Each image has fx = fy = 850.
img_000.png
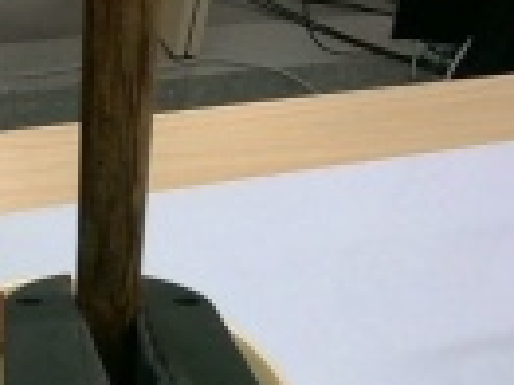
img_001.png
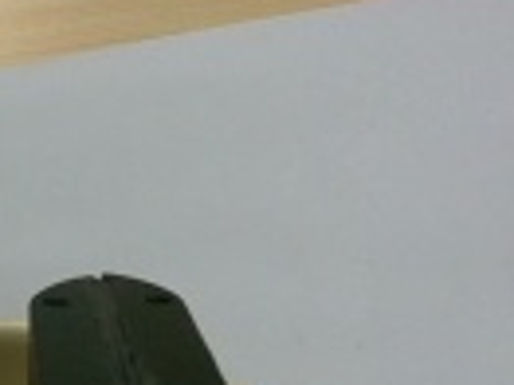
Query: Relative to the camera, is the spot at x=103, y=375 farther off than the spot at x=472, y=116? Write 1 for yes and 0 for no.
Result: 0
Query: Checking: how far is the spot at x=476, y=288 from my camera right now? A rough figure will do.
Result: 24 cm.
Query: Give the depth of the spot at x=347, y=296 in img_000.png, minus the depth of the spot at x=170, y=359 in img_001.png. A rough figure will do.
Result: 31 cm.
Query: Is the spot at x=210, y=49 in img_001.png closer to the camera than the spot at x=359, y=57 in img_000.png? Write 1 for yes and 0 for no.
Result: 1
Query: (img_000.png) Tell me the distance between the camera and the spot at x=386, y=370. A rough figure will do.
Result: 37 cm.
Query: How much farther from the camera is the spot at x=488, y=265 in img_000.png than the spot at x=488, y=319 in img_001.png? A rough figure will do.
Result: 21 cm.
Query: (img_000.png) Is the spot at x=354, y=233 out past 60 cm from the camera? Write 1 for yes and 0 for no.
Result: 0
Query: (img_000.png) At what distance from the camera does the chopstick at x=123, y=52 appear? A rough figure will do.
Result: 9 cm.
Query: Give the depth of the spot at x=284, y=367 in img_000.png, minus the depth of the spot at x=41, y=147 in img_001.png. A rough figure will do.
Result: 12 cm.
